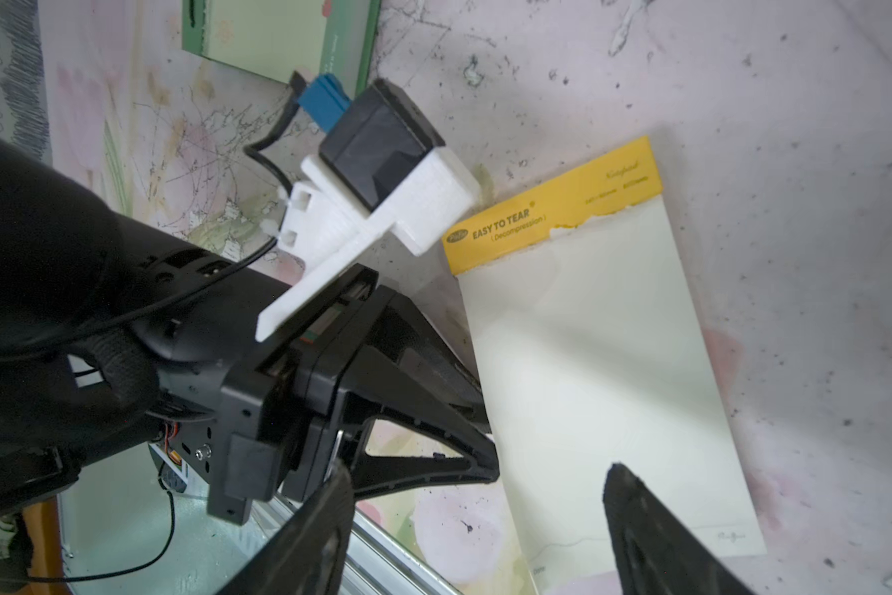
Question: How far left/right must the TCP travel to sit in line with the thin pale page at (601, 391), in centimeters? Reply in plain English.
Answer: The left-right offset of the thin pale page at (601, 391) with respect to the end effector is 5.4 cm to the right.

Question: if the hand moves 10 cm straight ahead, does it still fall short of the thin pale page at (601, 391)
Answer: No

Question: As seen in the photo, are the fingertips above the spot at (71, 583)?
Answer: Yes.

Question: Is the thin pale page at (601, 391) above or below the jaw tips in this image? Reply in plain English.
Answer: In the image, the thin pale page at (601, 391) is above the jaw tips.

